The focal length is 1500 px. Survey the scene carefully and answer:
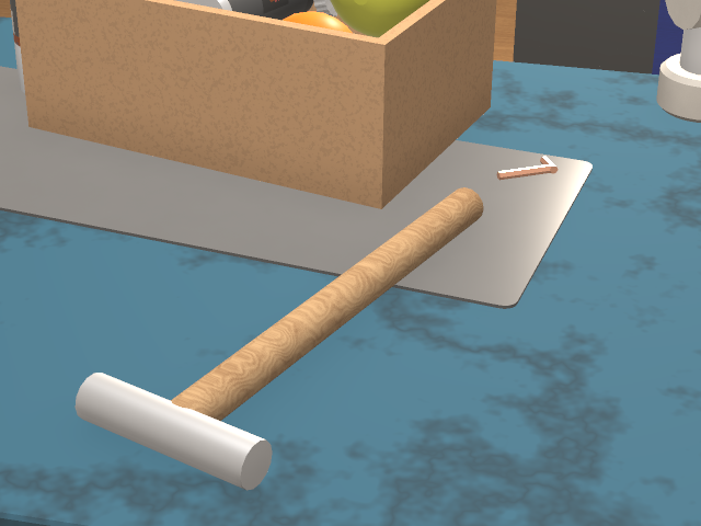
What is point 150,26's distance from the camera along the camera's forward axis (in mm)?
1054

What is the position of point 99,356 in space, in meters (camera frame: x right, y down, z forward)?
(-0.146, 0.054, 0.870)

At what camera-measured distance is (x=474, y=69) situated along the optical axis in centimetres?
113.7

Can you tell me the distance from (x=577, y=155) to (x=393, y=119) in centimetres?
17.4

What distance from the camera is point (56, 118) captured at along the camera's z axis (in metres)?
1.13

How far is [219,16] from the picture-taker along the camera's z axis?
3.358 ft

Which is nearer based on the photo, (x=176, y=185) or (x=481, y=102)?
(x=176, y=185)

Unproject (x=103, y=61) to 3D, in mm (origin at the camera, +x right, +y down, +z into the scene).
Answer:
(-179, -146, 1087)

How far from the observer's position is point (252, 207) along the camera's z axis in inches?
40.67

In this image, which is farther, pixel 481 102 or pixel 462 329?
pixel 481 102

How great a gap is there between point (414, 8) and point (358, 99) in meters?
0.09

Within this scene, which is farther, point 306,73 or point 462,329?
point 306,73

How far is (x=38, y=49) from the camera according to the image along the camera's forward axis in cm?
111.0

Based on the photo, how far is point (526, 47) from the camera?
2644 mm

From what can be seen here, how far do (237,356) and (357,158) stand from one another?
24.6 cm

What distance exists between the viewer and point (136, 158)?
110.1cm

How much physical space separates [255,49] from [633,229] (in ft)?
0.93
